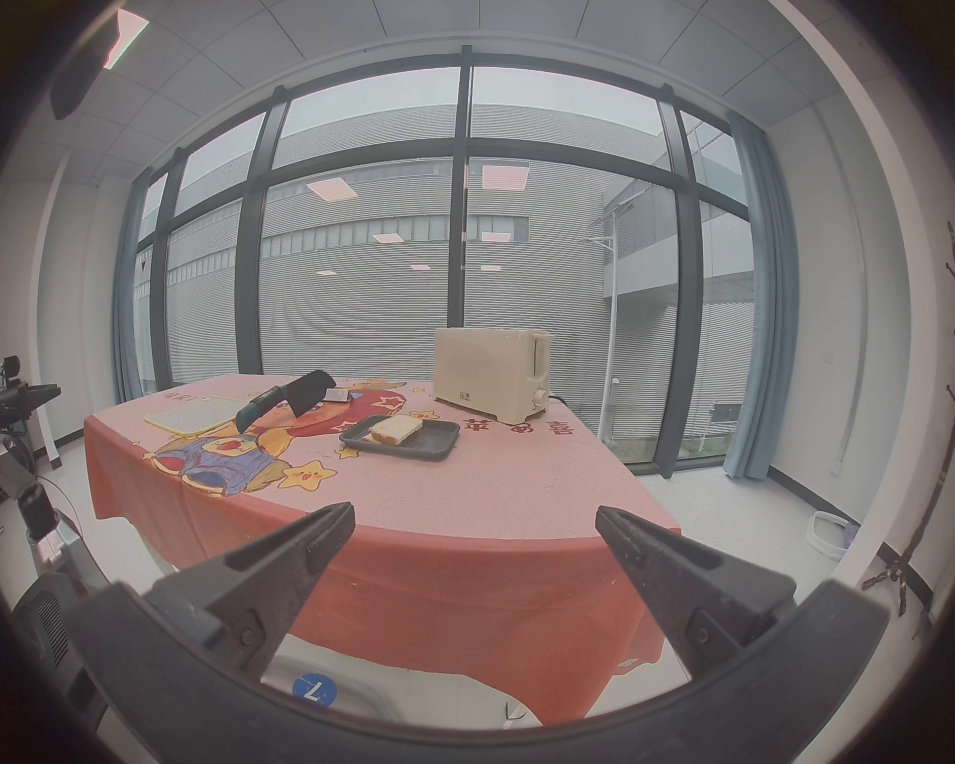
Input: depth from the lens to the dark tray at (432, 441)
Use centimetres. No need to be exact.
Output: It's 36 centimetres away.
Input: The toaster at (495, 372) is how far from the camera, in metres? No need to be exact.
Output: The depth is 0.45 metres.
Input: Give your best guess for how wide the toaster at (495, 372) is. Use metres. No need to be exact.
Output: It measures about 0.15 metres.
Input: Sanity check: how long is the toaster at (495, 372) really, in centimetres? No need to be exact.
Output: Best guess, 24 centimetres.
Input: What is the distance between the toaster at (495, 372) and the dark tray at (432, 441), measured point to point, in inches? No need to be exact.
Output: Approximately 6 inches.
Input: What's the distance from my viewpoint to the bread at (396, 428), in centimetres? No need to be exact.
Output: I'd estimate 35 centimetres.
